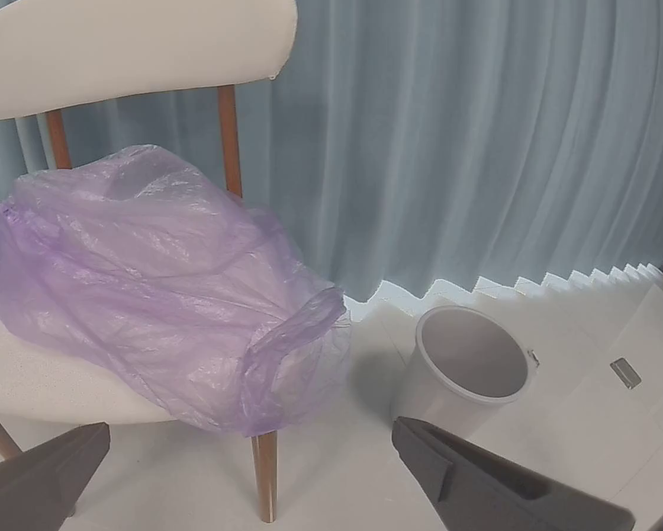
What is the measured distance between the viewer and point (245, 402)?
5.45 inches

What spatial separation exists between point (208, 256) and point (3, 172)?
2.137 feet

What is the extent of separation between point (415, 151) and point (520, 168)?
312mm

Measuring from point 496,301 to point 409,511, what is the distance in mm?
800

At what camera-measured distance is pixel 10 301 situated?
5.92 inches

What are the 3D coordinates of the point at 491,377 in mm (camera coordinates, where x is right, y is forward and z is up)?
(333, 594, -220)

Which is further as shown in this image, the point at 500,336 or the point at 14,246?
the point at 500,336

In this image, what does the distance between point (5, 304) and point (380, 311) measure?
0.889 metres

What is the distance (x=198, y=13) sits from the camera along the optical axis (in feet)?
0.915

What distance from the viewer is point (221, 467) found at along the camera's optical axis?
0.466m

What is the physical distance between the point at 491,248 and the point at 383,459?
691 mm

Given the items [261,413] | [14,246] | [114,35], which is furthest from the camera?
[114,35]

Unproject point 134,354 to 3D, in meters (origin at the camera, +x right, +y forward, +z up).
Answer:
(-0.125, 0.166, -0.059)

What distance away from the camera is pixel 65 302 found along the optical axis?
0.552 feet

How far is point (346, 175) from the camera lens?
0.745m

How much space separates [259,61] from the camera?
33.1cm

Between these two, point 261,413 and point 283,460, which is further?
point 283,460

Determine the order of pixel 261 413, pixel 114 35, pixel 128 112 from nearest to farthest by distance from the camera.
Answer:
1. pixel 261 413
2. pixel 114 35
3. pixel 128 112

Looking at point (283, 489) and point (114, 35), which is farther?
point (283, 489)

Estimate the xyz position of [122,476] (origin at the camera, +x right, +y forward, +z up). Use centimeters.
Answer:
(-35.3, 39.2, -38.9)

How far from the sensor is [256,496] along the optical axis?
0.440 m

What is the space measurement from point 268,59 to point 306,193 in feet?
1.152

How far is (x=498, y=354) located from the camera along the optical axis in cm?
58.8
